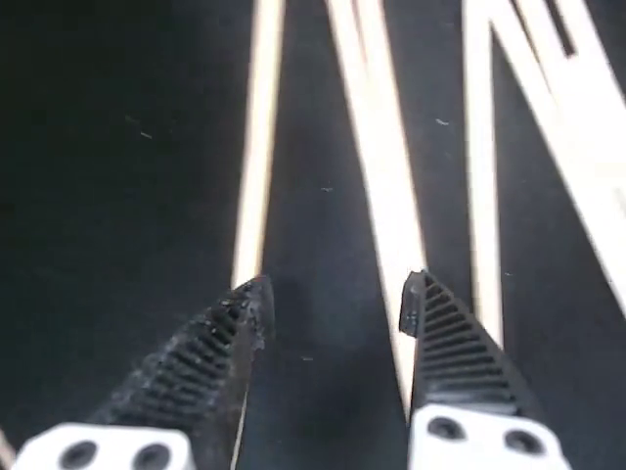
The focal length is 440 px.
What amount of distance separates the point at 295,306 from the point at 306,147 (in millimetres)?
50

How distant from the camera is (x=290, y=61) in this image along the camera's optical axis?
129 mm

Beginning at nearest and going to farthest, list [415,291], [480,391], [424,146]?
1. [480,391]
2. [415,291]
3. [424,146]

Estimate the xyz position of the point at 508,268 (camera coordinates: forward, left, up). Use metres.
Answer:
(0.144, -0.065, -0.013)

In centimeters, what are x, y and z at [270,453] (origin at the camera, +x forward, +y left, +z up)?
(15.1, 1.3, -7.6)

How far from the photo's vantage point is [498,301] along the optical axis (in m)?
0.15

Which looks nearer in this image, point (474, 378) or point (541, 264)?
point (474, 378)

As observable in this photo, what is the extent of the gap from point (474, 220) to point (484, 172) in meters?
0.01

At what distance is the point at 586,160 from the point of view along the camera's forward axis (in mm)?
139

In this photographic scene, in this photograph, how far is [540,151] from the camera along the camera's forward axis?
138 millimetres

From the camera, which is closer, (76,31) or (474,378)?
(474,378)

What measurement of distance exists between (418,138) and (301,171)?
0.121 ft

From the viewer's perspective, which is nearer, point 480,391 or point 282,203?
point 480,391

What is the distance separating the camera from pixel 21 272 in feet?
0.45

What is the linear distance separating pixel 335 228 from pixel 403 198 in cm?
2.3

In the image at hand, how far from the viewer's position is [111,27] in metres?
0.12

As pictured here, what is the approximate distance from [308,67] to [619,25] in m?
0.09

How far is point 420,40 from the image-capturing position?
0.426ft

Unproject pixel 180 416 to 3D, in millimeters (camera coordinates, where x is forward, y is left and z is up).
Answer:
(83, 24, -35)

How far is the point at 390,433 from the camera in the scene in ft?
0.50

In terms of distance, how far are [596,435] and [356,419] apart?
0.281 feet

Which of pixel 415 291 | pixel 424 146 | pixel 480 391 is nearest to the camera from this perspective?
pixel 480 391

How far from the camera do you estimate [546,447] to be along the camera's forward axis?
0.225ft
